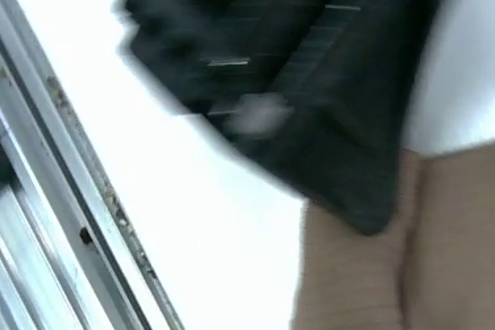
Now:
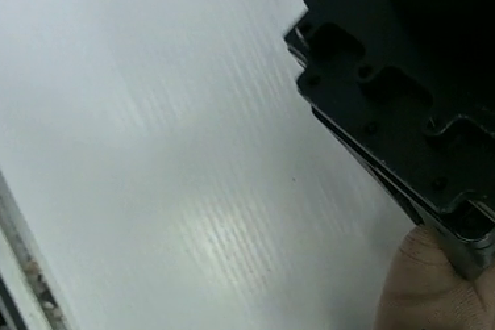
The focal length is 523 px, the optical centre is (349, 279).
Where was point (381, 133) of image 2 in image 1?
moved
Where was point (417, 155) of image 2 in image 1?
moved
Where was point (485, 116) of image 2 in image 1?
moved
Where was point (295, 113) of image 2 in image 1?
hidden
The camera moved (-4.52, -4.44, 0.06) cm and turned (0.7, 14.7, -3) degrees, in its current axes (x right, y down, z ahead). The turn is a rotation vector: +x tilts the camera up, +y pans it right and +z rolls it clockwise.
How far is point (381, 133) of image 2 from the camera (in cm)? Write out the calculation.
Same point in image 1: it moved, so can't triangulate
Estimated depth ≈ 10.3 cm
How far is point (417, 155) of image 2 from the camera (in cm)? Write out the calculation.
Same point in image 1: it moved, so can't triangulate
Estimated depth ≈ 9.9 cm
